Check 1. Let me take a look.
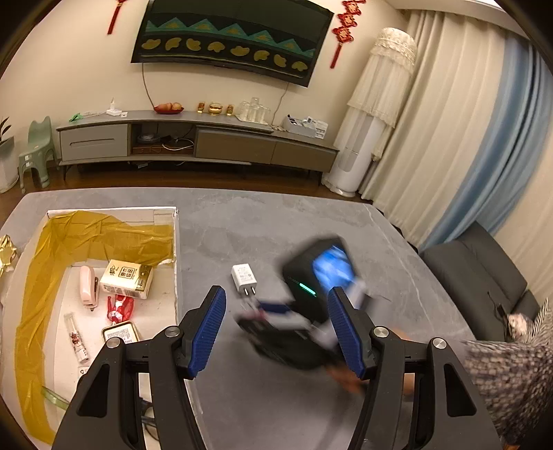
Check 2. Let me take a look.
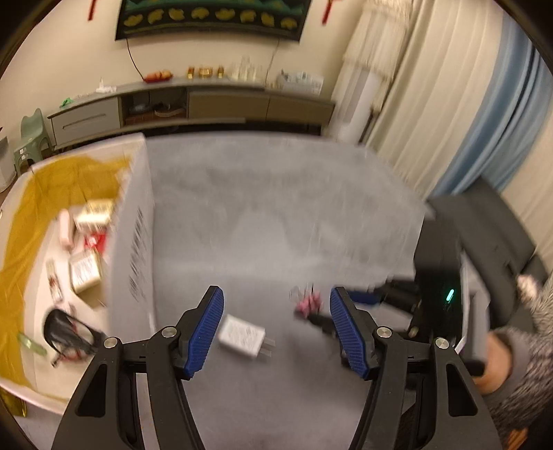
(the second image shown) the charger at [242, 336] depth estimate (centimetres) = 19
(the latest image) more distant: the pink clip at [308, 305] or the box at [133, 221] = pink clip
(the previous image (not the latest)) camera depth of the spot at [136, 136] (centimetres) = 120
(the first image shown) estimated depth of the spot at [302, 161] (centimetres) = 169
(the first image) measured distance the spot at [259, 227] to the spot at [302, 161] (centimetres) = 134
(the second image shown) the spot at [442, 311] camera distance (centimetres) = 9
